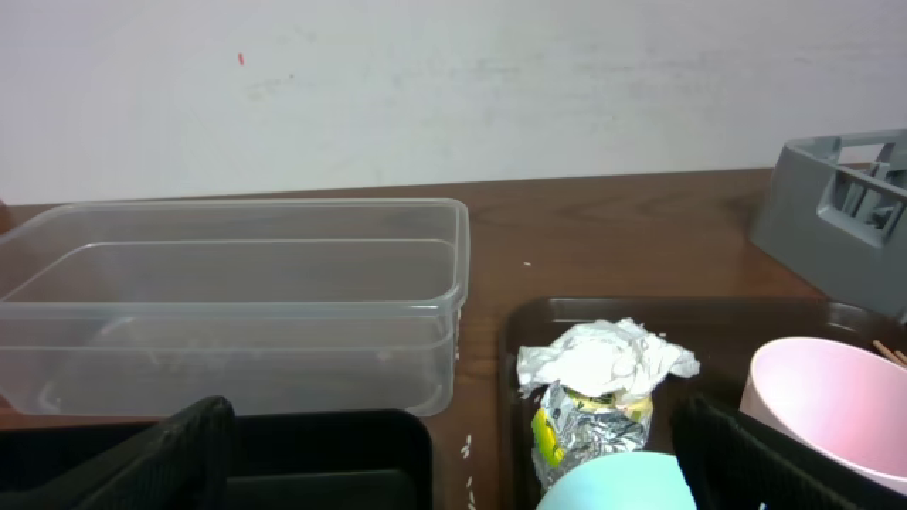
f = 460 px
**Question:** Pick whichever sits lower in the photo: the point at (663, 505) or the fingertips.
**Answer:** The point at (663, 505) is lower in the photo.

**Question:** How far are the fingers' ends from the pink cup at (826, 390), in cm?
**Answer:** 22.6 cm from the fingertips.

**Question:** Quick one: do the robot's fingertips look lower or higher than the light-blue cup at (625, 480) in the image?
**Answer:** In the image, the robot's fingertips appear higher than the light-blue cup at (625, 480).

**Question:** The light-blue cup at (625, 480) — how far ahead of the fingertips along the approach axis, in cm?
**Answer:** 7.0 cm more.

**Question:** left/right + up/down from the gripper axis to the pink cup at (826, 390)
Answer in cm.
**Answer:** To center the pink cup at (826, 390) on the tool axis, the gripper moves 18.2 cm to the right and 8.6 cm down.

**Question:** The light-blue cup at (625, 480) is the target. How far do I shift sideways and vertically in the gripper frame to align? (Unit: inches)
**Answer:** You'd move 3.0 in to the right and 4.3 in down.

